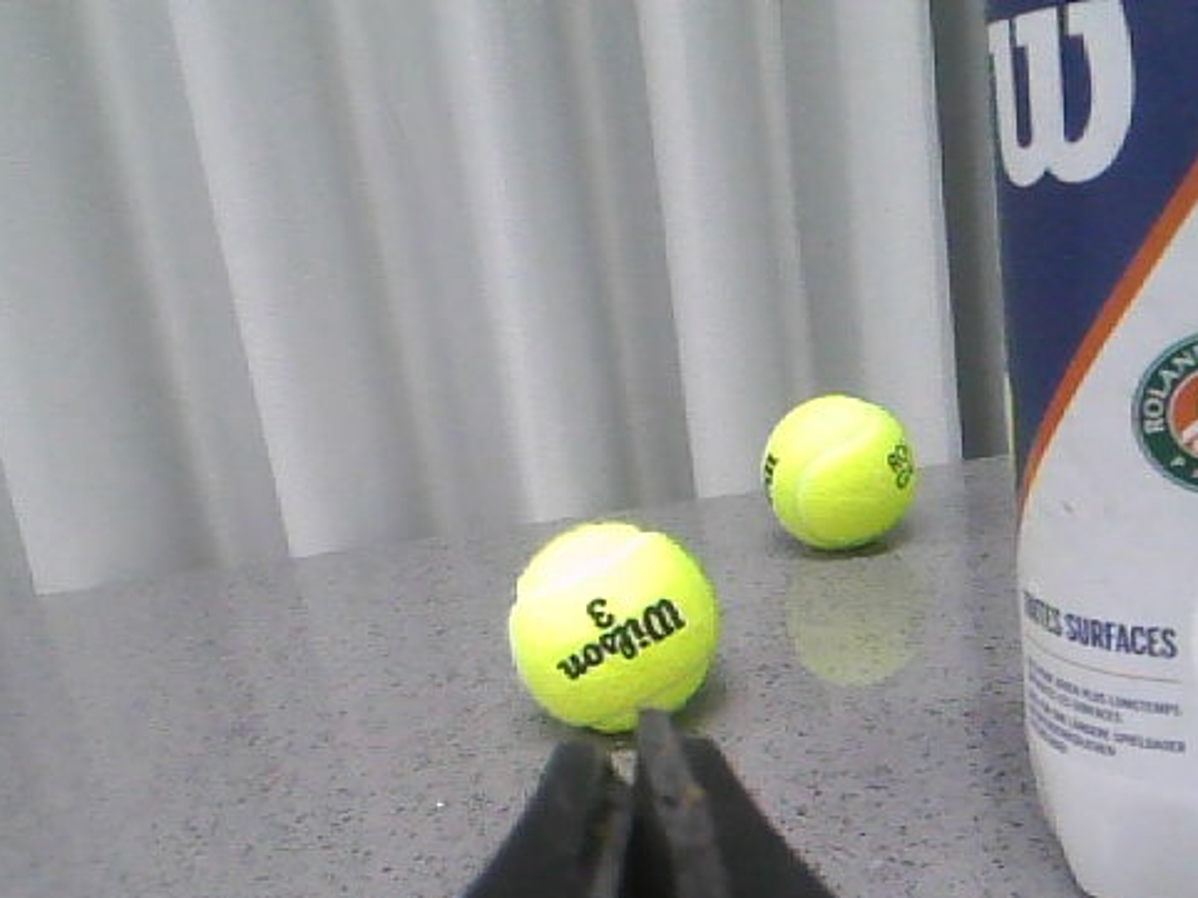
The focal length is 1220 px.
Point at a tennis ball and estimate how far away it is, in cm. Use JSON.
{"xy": [617, 610], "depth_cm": 37.2}
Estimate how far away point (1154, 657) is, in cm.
24.3
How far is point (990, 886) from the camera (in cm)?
29.0
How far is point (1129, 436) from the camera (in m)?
0.23
